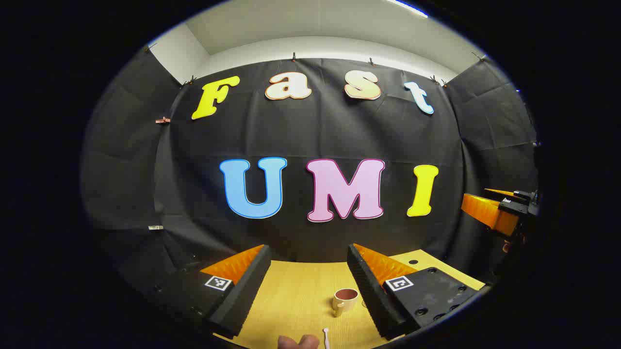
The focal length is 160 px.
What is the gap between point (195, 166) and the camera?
651mm

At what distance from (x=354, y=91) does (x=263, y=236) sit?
0.950m

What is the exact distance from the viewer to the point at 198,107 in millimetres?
657

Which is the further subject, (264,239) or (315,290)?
(264,239)

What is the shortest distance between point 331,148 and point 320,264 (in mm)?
675

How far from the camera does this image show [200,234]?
650 millimetres

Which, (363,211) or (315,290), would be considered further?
(363,211)

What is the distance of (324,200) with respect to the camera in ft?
2.171

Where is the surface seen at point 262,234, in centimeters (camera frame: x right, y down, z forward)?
(-22.9, 31.3, 69.3)

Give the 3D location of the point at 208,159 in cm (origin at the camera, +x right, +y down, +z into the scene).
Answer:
(-50.2, -10.8, 65.4)

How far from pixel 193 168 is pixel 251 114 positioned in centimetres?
44.1

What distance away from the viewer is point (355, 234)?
676 millimetres

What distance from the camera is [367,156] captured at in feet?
2.150

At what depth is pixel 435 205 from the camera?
0.639 m

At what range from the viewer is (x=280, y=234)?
69.6 cm

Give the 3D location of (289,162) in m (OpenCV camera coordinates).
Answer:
(-0.084, -0.082, 0.663)

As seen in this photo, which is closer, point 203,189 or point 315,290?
point 315,290

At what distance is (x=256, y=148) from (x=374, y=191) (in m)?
0.576

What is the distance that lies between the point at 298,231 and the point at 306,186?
25.1cm

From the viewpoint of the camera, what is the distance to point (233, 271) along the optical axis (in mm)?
87

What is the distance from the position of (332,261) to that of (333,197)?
1.328 feet
